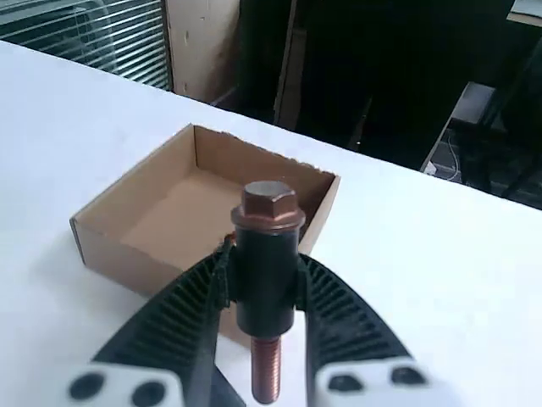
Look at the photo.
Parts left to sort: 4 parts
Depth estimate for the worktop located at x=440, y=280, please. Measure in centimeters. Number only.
32.7

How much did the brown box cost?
The photo doesn't show what the box cost, so I can't tell.

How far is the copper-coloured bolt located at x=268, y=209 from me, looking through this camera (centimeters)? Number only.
11.3

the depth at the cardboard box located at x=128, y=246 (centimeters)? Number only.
25.7

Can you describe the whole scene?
Black gripper fingers hold a copper-coloured bolt that runs through a dark cylindrical sleeve. Behind it, an open brown box sits on a white tabletop. The background is mostly dark, with a slatted panel at the upper left.

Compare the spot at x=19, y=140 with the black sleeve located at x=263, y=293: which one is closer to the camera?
black sleeve located at x=263, y=293

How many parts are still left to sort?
There are 4 parts left to sort.

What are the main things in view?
A bolt in a black sleeve, gripper fingers, an open box, a white table

